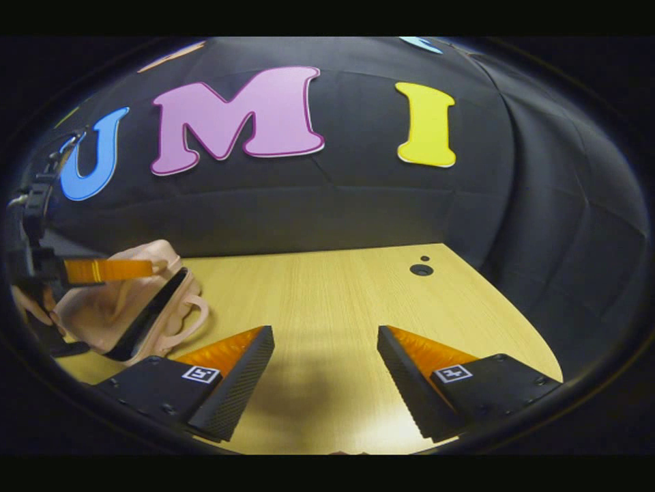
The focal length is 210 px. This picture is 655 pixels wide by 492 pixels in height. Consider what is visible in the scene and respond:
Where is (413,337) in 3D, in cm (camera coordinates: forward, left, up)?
(11.5, -5.8, -6.7)

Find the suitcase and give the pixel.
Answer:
(125,308)

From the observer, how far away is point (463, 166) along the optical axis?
1.335 feet

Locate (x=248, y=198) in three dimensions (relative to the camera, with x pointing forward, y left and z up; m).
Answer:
(0.413, 0.168, 0.119)

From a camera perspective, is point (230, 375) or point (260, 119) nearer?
point (230, 375)

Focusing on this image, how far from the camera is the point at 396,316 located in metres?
0.314

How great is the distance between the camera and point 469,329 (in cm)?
26.0

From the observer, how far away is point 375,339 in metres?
0.271

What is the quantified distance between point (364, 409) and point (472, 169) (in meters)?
0.638

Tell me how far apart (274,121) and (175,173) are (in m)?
0.250

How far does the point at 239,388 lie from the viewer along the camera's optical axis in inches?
2.60

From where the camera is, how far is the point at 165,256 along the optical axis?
11.36 inches

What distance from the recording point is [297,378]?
211mm

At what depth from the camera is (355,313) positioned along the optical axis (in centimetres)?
32.7

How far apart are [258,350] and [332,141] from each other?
39.9 centimetres

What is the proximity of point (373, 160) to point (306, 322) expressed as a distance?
1.240 ft

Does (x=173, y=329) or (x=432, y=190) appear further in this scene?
(x=432, y=190)

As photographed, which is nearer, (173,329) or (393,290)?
(173,329)
